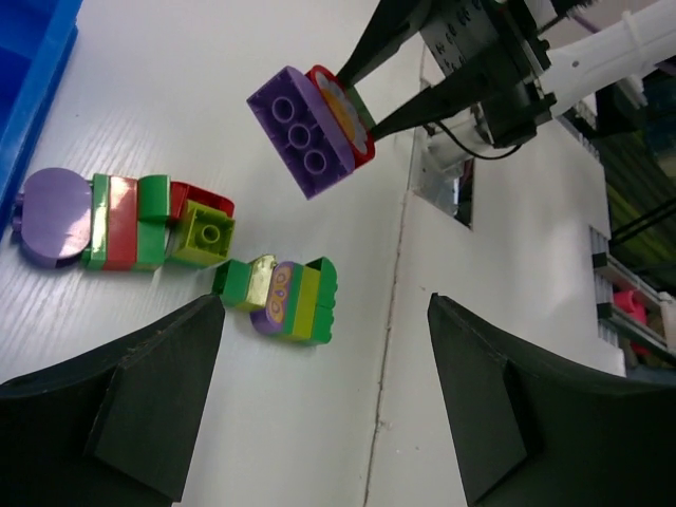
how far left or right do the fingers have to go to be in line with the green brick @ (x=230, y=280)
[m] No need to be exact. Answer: 0.08 m left.
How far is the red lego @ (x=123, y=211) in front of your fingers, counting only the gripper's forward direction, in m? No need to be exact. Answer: About 0.13 m along the axis.
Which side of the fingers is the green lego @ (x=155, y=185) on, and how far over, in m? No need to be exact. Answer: Around 0.13 m left.
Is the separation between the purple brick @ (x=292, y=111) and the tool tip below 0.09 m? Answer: No
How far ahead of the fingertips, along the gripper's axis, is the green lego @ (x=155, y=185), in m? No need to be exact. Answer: The green lego @ (x=155, y=185) is 0.15 m ahead.
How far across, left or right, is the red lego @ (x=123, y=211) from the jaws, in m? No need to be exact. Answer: 0.15 m left, roughly.
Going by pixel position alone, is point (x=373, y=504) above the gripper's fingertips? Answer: No.
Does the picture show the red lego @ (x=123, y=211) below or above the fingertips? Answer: In the picture, the red lego @ (x=123, y=211) is above the fingertips.
